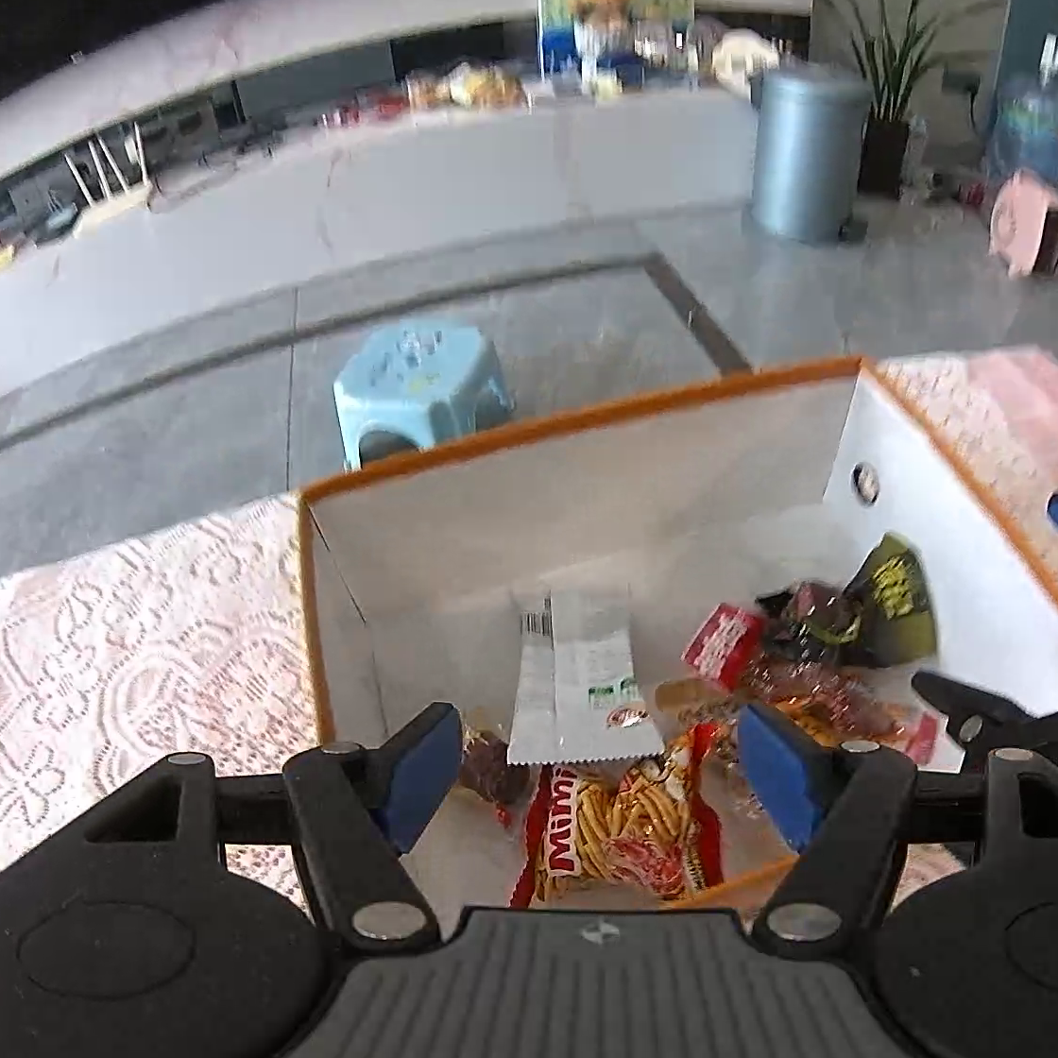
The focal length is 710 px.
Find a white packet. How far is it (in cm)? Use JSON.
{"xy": [571, 674], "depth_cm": 32.0}
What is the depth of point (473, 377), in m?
0.952
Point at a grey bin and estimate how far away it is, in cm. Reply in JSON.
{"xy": [805, 155], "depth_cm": 130.6}
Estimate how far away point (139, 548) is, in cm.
42.2
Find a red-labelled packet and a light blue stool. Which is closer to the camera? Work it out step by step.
Red-labelled packet: pixel (725, 641), depth: about 33.7 cm
Light blue stool: pixel (420, 382), depth: about 92.7 cm
Depths: 33.7 < 92.7
Closer: red-labelled packet
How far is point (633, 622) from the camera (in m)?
0.375
